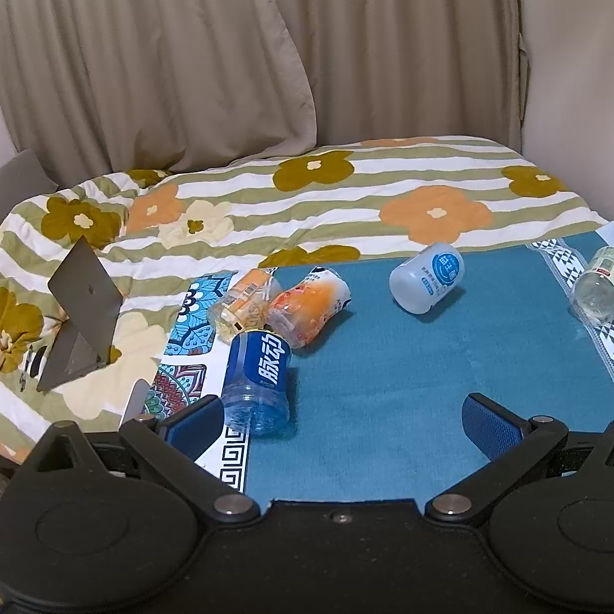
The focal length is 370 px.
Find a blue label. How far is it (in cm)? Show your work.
Pixel: (445, 265)
Edge pixels: (445, 253), (445, 285)
Apparent span = 285 - 253 = 32 px
Physical span ~ 3.6 cm
Distance from the camera = focal length * physical span / apparent span = 370 * 3.6 / 32 = 41.6 cm
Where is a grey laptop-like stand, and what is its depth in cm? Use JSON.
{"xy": [81, 285], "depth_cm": 65.4}
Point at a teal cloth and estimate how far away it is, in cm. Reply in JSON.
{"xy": [379, 390], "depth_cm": 36.2}
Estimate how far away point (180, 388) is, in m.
0.385
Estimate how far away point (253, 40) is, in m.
1.026
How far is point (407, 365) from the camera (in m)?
0.379
